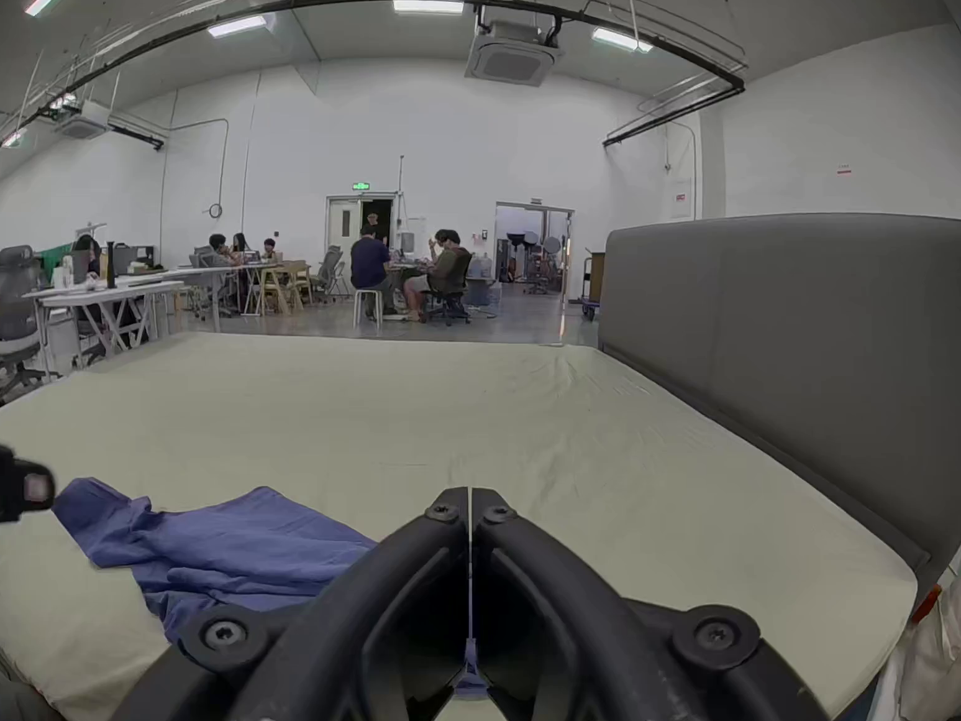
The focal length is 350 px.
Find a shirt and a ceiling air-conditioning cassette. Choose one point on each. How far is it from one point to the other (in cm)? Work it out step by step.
Shirt: at (371, 255), depth ~ 393.5 cm
Ceiling air-conditioning cassette: at (507, 53), depth ~ 315.3 cm
Difference across the image ~ 276.3 cm
Depth difference = 393.5 - 315.3 = 78.2 cm
Distance = sqrt(difference across the image**2 + depth difference**2) = sqrt(276.3**2 + 78.2**2) = 287.2 cm
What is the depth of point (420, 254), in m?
6.881
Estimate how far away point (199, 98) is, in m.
5.343
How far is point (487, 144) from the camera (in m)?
6.542
